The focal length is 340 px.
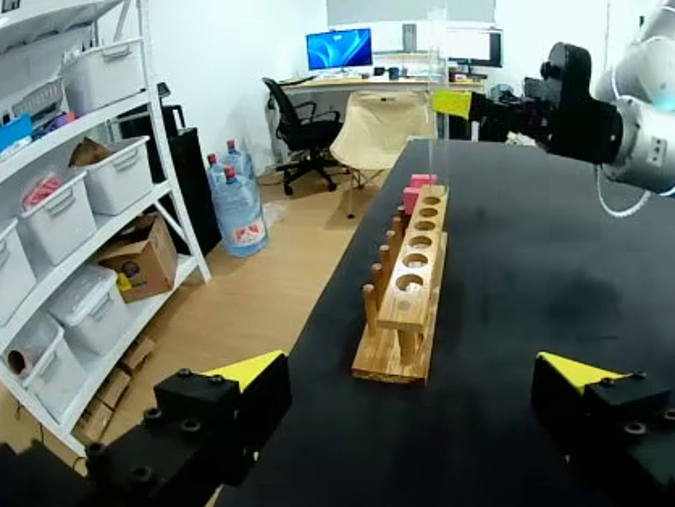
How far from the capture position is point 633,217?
1.467ft

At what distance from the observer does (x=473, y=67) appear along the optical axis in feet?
8.193

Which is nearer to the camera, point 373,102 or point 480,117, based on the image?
point 480,117

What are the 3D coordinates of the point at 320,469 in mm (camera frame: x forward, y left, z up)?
(231, 22, -169)

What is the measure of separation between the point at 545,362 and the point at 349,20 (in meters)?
3.340

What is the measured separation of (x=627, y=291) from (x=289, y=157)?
301.3 cm

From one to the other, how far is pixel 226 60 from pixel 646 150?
2.612m

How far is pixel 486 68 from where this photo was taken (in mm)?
2467

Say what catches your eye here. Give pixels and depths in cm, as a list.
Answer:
- rack [410, 283]: 28.4 cm

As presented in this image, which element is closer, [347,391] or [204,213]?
[347,391]

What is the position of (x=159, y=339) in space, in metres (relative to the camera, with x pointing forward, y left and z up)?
(1.407, 0.853, -0.403)

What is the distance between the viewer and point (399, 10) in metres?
2.420

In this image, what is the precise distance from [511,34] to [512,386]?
10.130 ft

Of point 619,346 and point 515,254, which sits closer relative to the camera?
point 619,346

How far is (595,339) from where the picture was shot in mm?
273

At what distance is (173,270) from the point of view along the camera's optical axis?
1532 millimetres

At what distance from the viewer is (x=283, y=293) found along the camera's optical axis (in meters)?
1.601

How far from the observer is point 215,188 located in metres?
1.784
